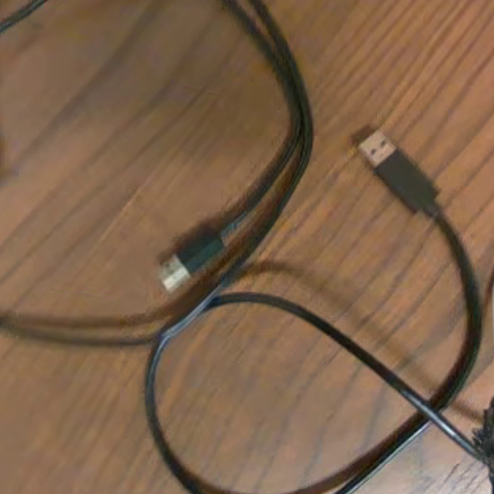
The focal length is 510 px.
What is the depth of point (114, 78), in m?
0.27
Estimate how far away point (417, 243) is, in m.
0.24
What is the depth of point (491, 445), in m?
0.09
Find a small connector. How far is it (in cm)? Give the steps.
Location: (198, 251)
Opposite edges: (162, 281), (219, 234)
Span in pixels = √((219 − 162)² + (281 − 234)²) = 74 px
Physical span ≈ 3.7 cm
Depth = focal length × physical span ÷ span in pixels = 510 × 3.7 ÷ 74 = 25.5 cm
